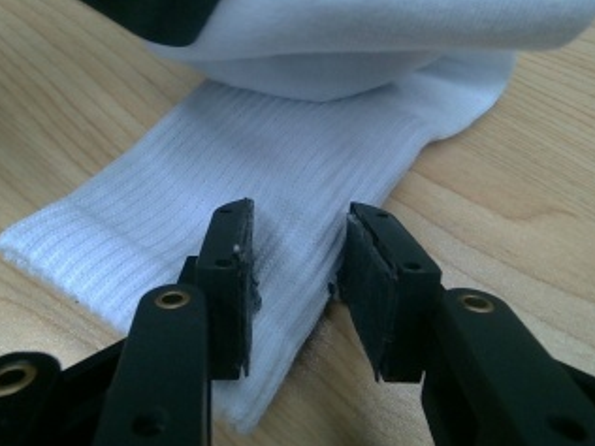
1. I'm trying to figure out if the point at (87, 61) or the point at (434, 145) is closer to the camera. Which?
It's the point at (434, 145).
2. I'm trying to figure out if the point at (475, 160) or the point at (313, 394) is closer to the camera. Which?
It's the point at (313, 394).
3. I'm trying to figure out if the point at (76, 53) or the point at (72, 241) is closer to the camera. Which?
It's the point at (72, 241).
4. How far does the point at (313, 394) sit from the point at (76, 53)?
Roughly 15.0 cm.
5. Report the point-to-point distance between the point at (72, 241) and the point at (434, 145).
About 10.3 cm apart.
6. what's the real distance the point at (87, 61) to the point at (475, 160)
Roughly 14.3 cm.
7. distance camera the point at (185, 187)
Maybe 10.9 cm.
